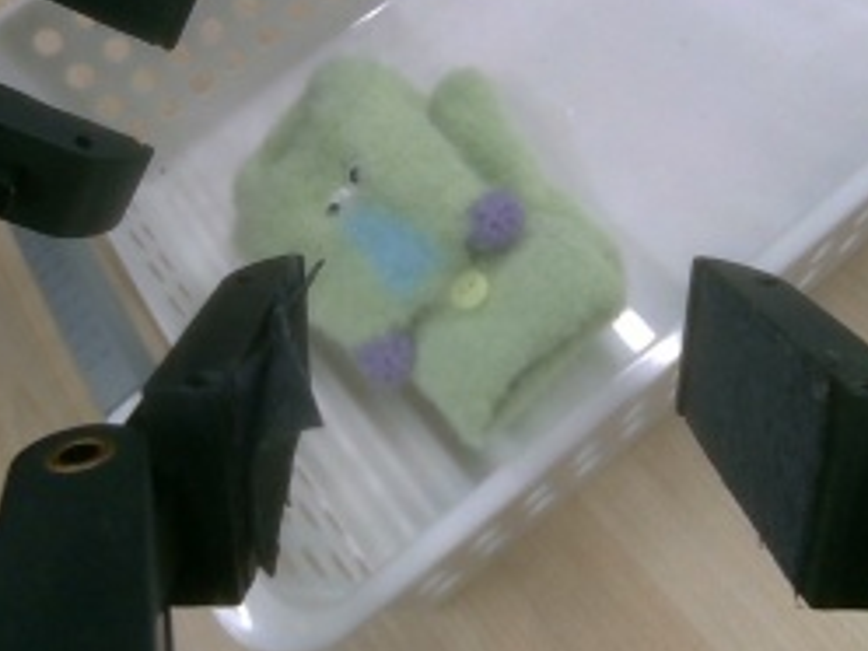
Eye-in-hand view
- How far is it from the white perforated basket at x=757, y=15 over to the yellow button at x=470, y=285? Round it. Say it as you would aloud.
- Fourteen centimetres
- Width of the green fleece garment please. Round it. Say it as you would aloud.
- Ten centimetres
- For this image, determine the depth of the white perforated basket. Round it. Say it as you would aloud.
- Twenty-five centimetres
